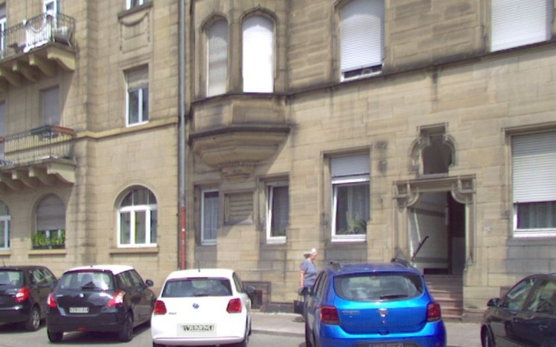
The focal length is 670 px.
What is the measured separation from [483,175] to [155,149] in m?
9.63

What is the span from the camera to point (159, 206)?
64.1 ft

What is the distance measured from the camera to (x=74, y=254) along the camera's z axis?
21.0 meters

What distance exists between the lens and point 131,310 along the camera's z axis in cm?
1263

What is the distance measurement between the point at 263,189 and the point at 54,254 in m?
8.36

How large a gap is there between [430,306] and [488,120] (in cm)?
661

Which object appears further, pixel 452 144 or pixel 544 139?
pixel 452 144

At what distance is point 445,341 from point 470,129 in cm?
678

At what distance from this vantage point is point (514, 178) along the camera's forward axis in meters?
14.1

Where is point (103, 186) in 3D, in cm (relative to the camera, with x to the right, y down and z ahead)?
(-567, 40, 2110)

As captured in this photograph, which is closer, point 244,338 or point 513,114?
point 244,338

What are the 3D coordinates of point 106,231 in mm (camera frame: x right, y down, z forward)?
(-5504, 1779, 20807)

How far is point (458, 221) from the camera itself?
1756cm

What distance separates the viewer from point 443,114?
48.8ft

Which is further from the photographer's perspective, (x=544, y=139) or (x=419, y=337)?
(x=544, y=139)

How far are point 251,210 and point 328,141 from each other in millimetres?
2867

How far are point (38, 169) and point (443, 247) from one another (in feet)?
42.2

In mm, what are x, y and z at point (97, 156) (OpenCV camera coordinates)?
(-5890, -566, 21381)

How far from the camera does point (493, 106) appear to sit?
1428cm

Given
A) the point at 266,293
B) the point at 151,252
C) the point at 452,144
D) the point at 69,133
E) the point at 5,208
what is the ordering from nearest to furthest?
1. the point at 452,144
2. the point at 266,293
3. the point at 151,252
4. the point at 69,133
5. the point at 5,208

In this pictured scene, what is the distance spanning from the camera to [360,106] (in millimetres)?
16045

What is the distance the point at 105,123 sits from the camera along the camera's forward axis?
69.9ft

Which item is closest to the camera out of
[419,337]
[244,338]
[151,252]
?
[419,337]
